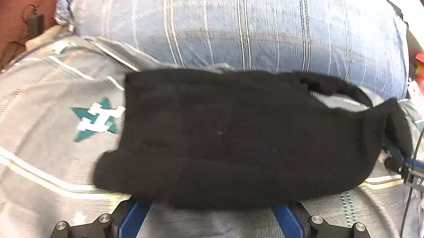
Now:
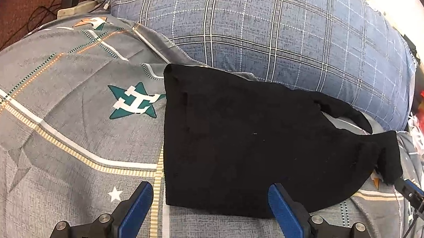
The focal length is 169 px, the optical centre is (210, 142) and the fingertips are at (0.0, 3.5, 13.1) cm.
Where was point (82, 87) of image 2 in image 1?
[47, 115]
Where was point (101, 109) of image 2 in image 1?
[66, 134]
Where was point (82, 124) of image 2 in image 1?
[48, 152]
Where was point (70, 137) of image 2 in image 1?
[38, 167]
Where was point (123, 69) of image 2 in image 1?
[85, 88]
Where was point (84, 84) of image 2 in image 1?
[48, 112]
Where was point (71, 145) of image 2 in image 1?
[40, 175]
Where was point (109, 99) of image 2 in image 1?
[73, 122]
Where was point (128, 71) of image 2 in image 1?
[91, 89]
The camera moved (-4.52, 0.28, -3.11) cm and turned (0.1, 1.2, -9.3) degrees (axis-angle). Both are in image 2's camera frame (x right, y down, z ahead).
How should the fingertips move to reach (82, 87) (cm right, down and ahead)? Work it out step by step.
In image 1: (47, 115)
Lens distortion: too large to triangulate
Estimated depth ≈ 17.4 cm
Right of the camera ≈ -17.7 cm
Down from the camera ≈ -7.6 cm
Offset = (right, down, depth) - fingertips = (-17.7, -7.6, 17.4) - (0.0, 3.5, 13.1) = (-17.7, -11.1, 4.3) cm
Between the fingers? no
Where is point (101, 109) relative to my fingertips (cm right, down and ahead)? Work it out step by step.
In image 1: (66, 134)
Lens distortion: too large to triangulate
Estimated depth ≈ 19.6 cm
Right of the camera ≈ -15.2 cm
Down from the camera ≈ -4.6 cm
Offset = (right, down, depth) - fingertips = (-15.2, -4.6, 19.6) - (0.0, 3.5, 13.1) = (-15.2, -8.1, 6.5) cm
Between the fingers? no
